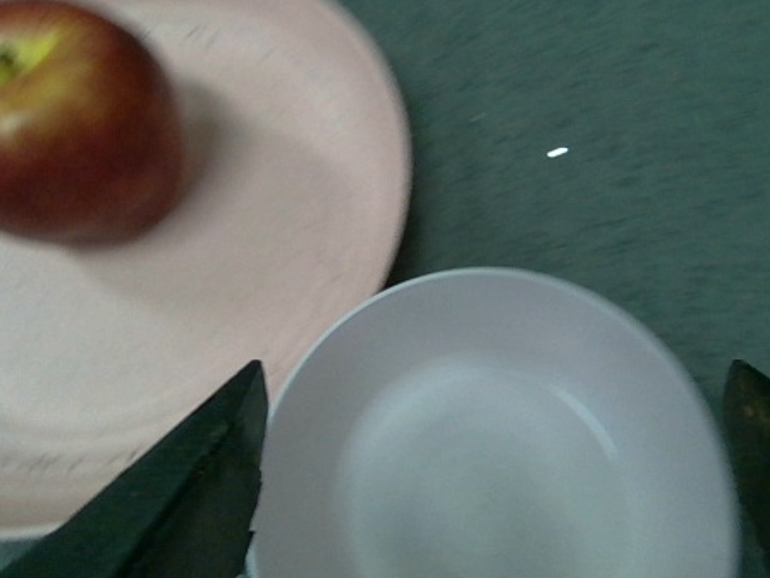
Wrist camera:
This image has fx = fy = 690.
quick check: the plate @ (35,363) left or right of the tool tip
left

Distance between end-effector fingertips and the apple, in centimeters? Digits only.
17.4

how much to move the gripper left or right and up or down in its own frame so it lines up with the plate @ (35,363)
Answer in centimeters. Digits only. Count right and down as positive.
[-15.5, 10.3]

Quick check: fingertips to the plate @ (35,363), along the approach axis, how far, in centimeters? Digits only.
11.8

